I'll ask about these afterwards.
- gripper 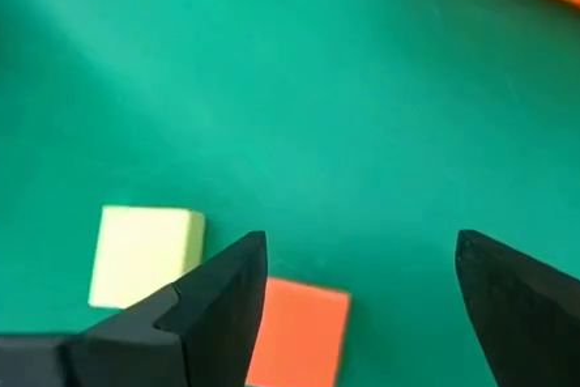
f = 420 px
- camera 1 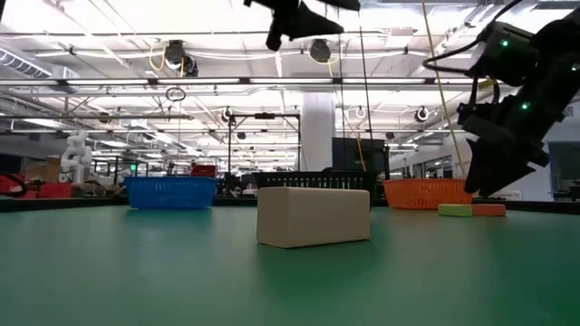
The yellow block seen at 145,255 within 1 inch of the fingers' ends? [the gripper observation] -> Nope
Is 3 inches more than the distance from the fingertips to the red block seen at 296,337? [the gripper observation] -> Yep
